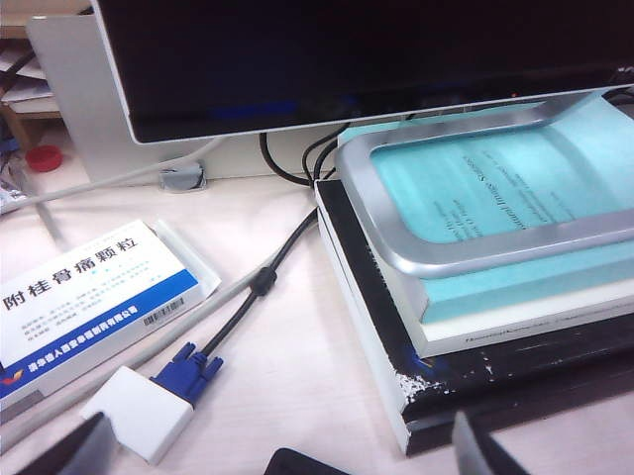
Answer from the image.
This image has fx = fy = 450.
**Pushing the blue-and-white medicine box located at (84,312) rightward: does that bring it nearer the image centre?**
Yes

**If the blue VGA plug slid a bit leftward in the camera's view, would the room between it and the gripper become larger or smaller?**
Larger

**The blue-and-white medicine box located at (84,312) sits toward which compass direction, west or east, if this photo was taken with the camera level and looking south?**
East

